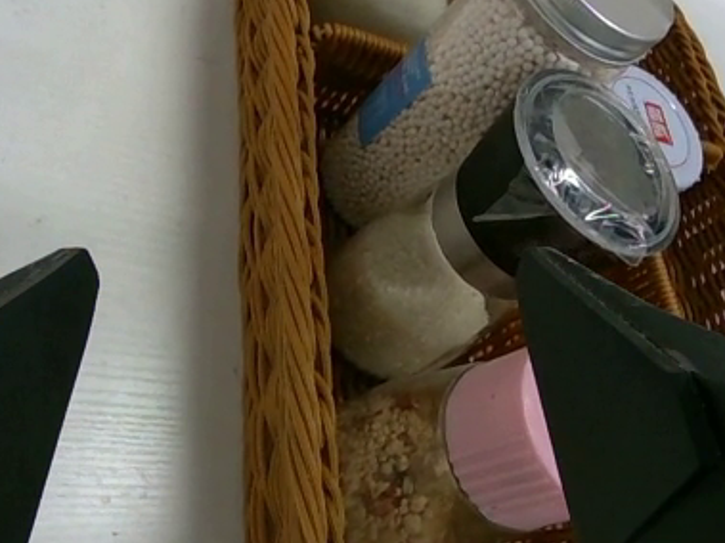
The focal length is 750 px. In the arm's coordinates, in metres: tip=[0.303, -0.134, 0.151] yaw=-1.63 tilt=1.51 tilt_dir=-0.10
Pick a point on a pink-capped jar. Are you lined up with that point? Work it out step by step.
Pink-capped jar: pixel (448, 467)
Where the gripper would land if lowered vertically: (113, 442)
Gap right in the picture ≈ 0.077 m
Gap up in the picture ≈ -0.017 m
Picture right, in the arm's axes = (cos(yaw), sin(yaw)) = (cos(-1.63), sin(-1.63)) = (-0.059, -0.998)
Picture up, in the arm's axes = (-sin(yaw), cos(yaw)) = (0.998, -0.059)
Move = gap right × picture right + gap up × picture up = 0.077 × (-0.059, -0.998) + (-0.017) × (0.998, -0.059) = (-0.022, -0.076) m
Goal = tip + move = (0.303, -0.134) + (-0.022, -0.076) = (0.281, -0.210) m
Length of the move = √((-0.022)² + (-0.076)²) = 0.079 m
Lined up (within 0.02 m)? 0.079 ≥ 0.02, so no
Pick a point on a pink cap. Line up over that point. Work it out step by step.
Pink cap: pixel (500, 448)
Where the gripper would land if lowered vertically: (113, 442)
Gap right in the picture ≈ 0.076 m
Gap up in the picture ≈ -0.018 m
Picture right, in the arm's axes = (cos(yaw), sin(yaw)) = (cos(-1.63), sin(-1.63)) = (-0.059, -0.998)
Picture up, in the arm's axes = (-sin(yaw), cos(yaw)) = (0.998, -0.059)
Move = gap right × picture right + gap up × picture up = 0.076 × (-0.059, -0.998) + (-0.018) × (0.998, -0.059) = (-0.022, -0.075) m
Goal = tip + move = (0.303, -0.134) + (-0.022, -0.075) = (0.281, -0.209) m
Length of the move = √((-0.022)² + (-0.075)²) = 0.078 m
Lined up already (within 0.02 m)? 0.078 ≥ 0.02, so no
